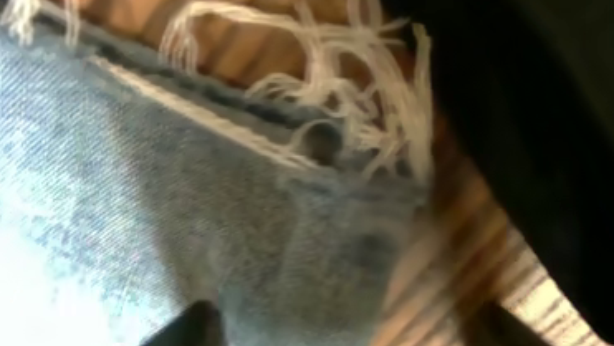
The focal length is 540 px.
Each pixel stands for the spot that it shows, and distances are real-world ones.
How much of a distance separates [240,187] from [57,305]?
0.052 metres

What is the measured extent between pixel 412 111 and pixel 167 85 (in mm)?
37

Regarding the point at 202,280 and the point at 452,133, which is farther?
the point at 202,280

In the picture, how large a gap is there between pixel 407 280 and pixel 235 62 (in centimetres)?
4.7

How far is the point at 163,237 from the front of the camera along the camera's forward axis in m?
0.098

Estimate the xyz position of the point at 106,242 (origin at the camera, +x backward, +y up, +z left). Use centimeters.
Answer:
(-10.1, -1.2, 3.6)

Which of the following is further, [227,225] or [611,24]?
[227,225]

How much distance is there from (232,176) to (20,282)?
5.4cm

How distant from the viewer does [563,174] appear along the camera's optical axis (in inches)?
2.77

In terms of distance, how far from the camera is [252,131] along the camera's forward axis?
0.080 metres

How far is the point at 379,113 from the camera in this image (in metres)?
0.074

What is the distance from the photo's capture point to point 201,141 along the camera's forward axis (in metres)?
0.085

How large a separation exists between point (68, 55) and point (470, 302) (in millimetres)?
78

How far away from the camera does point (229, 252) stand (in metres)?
0.094

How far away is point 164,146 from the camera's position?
3.45 inches

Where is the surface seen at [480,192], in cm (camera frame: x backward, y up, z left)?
(-8.3, -0.3, -2.8)

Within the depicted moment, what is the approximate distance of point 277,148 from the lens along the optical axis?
7.9 cm

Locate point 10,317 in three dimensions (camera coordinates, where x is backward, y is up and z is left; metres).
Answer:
(-0.116, -0.029, 0.060)

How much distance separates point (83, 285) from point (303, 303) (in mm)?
44

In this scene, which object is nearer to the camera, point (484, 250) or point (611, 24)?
point (611, 24)

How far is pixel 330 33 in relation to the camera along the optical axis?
0.244 ft
